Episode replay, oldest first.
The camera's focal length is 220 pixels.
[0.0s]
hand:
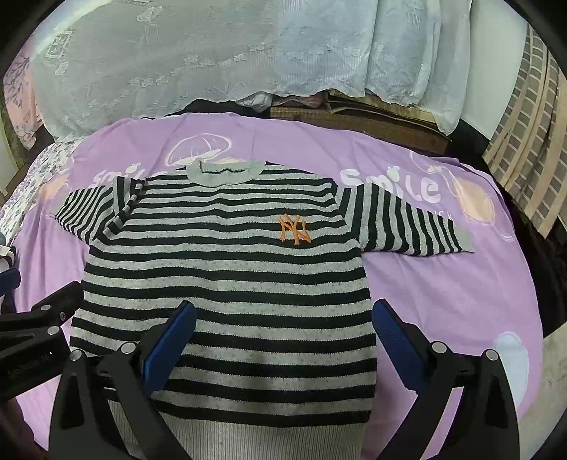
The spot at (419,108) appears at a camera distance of 58.2 cm.
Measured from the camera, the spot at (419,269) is 29.5 cm away.
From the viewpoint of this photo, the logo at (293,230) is 31.8 cm away.
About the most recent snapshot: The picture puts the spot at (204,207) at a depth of 34.0 cm.
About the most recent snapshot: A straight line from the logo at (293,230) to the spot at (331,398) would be 22.7 cm long.
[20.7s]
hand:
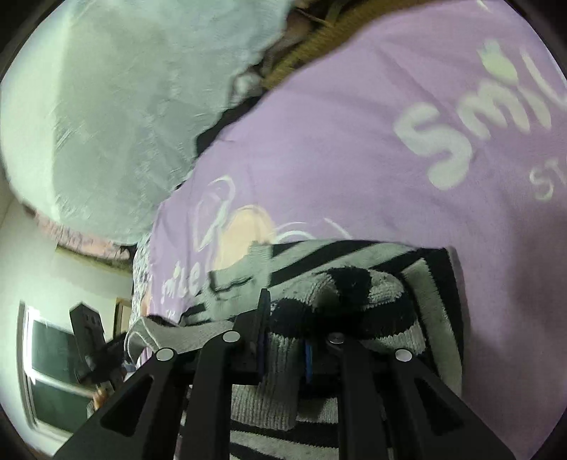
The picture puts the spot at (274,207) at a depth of 24.6 cm.
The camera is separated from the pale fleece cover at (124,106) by 38.6 cm.
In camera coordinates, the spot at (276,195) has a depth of 24.7 cm.
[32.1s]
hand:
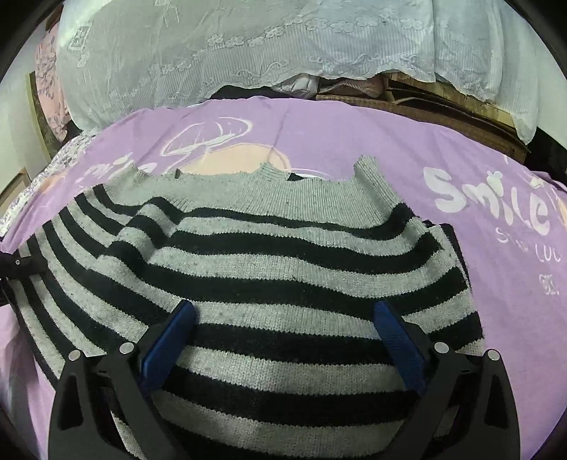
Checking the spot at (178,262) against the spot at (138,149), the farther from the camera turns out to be the spot at (138,149).
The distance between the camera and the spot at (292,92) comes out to 47.9 cm.
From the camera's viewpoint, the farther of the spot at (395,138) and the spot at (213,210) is the spot at (395,138).
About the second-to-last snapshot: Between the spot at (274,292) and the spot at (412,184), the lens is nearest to the spot at (412,184).
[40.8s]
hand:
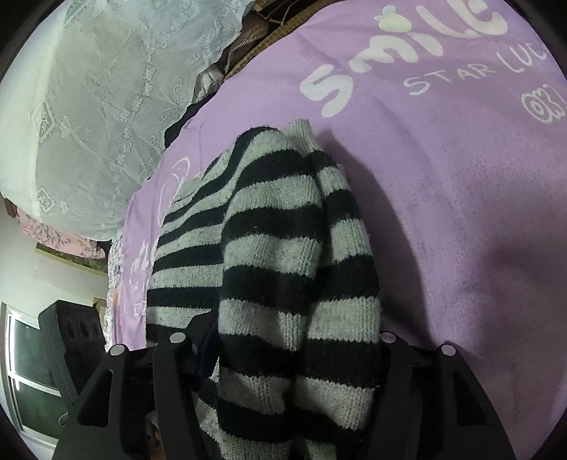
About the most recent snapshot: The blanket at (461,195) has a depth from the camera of 7.3 cm.
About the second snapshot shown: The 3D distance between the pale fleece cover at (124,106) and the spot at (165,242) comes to 41.5 cm.
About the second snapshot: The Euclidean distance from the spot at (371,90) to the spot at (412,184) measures 10.2 cm.
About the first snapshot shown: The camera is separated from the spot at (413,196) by 41.0 cm.
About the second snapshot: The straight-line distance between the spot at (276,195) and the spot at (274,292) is 11.2 cm.
